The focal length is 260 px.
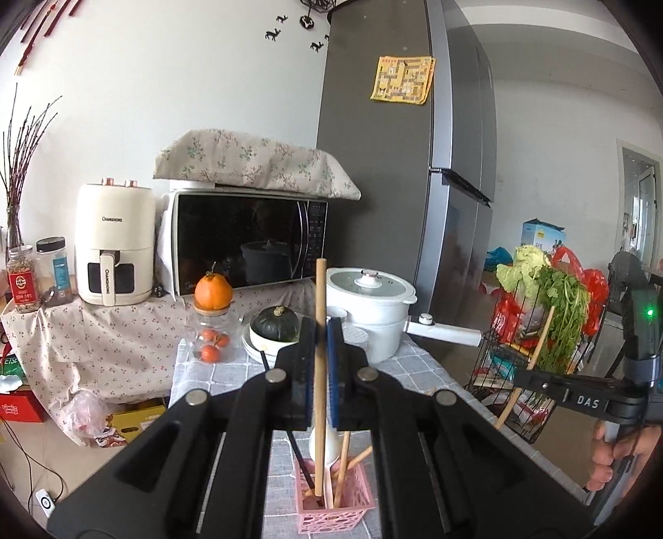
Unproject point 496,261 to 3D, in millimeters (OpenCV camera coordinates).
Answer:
(1823, -1, 2188)

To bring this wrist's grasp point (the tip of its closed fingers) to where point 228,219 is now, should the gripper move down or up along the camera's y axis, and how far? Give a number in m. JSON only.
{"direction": "up", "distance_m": 0.132}

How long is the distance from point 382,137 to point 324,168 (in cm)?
27.5

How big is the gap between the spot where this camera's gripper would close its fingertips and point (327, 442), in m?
0.18

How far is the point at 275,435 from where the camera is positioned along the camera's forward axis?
33.3 centimetres

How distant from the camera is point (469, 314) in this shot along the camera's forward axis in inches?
49.57

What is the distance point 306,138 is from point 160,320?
0.89 metres

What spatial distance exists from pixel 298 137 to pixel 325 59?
0.47m

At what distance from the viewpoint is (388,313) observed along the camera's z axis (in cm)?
51.7

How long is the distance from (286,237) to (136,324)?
466 millimetres

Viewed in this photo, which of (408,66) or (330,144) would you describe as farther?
(330,144)

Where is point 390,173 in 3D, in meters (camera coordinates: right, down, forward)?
(0.230, -0.287, 0.785)

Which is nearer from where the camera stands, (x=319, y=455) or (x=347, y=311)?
(x=319, y=455)

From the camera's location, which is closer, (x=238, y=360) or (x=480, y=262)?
(x=238, y=360)

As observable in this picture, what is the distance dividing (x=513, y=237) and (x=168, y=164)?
3.08 m

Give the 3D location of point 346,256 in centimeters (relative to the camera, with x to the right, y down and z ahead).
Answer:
(9.9, -1.9, 95.8)

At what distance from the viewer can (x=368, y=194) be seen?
2.812 ft

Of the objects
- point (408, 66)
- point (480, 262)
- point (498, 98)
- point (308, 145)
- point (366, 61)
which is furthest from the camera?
point (498, 98)

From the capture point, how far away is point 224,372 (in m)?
0.47

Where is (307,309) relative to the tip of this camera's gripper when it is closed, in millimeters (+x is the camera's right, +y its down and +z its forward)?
(-42, 123, 683)

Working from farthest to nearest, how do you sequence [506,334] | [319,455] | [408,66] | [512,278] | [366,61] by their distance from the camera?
[366,61] > [408,66] > [506,334] > [512,278] > [319,455]

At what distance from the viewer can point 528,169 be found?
78.87 inches

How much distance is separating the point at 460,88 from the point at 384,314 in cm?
78.0

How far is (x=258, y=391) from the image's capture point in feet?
0.22

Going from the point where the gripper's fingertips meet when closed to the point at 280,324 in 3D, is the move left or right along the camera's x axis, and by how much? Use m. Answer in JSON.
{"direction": "left", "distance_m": 0.085}

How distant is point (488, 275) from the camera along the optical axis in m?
2.26

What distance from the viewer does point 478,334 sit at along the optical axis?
51.1 cm
